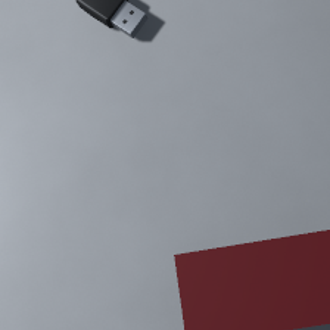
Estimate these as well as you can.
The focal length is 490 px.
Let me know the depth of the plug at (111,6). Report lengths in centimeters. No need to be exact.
Around 24 cm

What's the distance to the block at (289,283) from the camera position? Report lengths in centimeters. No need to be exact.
Around 16 cm

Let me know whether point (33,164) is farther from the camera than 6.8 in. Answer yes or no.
Yes

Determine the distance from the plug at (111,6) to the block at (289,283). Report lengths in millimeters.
Around 152 mm

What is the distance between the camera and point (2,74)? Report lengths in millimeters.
Around 255 mm

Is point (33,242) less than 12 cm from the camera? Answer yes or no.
No

